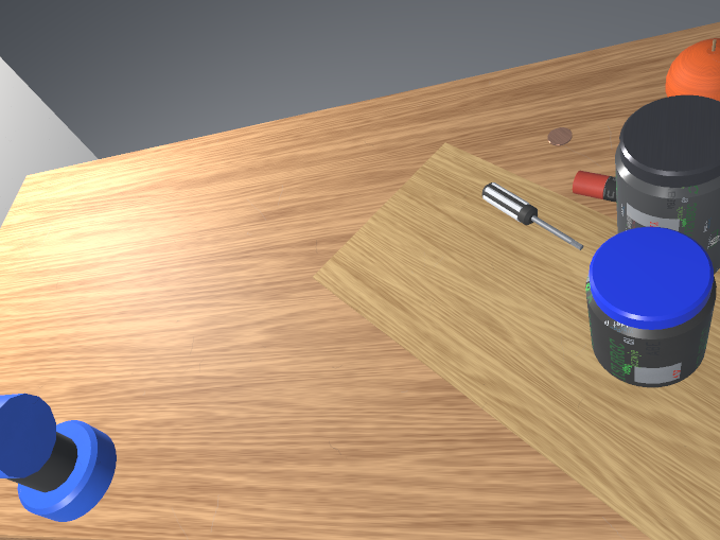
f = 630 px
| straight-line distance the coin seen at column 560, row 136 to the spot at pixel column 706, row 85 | 12.9cm |
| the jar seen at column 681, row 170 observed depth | 39.1cm |
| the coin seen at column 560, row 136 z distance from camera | 61.6cm |
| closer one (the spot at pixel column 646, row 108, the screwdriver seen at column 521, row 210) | The spot at pixel column 646, row 108 |
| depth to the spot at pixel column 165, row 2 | 247.6cm |
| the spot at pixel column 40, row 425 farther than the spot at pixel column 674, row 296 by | 12.5cm |
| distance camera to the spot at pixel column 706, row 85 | 52.8cm |
